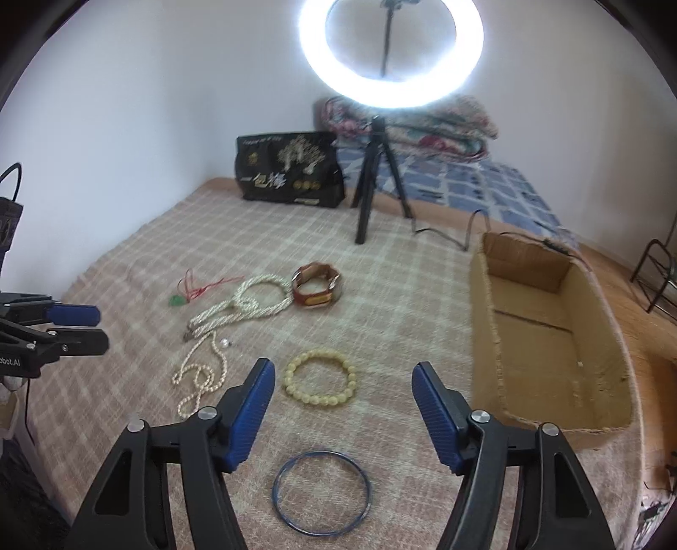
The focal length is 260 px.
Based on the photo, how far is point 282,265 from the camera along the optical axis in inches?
13.52

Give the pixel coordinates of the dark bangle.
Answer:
(323,490)

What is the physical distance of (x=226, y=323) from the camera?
0.870ft

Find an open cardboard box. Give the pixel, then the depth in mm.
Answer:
(546,342), 230 mm

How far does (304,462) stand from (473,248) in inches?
15.15

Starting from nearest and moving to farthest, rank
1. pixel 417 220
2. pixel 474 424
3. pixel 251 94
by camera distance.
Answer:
pixel 474 424 < pixel 417 220 < pixel 251 94

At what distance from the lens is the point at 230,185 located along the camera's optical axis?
596 millimetres

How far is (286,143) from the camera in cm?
43.6

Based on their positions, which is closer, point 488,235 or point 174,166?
point 488,235

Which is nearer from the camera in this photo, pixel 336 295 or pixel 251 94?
pixel 336 295

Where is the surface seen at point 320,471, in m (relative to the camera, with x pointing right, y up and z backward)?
(-0.015, -0.130, -0.158)

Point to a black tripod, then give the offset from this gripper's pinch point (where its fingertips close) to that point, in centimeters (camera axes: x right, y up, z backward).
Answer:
(367,187), offset (4.0, 19.9, -24.3)

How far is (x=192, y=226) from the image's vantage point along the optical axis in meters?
0.440

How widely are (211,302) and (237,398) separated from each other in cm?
24.0

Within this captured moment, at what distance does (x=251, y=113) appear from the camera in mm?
659

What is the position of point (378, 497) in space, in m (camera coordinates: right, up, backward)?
(0.027, -0.144, -0.141)

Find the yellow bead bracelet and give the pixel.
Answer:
(319, 383)

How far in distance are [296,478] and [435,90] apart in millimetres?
444

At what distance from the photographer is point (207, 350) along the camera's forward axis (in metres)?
0.237

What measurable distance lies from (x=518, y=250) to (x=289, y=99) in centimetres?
95.7

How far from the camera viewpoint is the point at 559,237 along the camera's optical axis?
48.4 centimetres
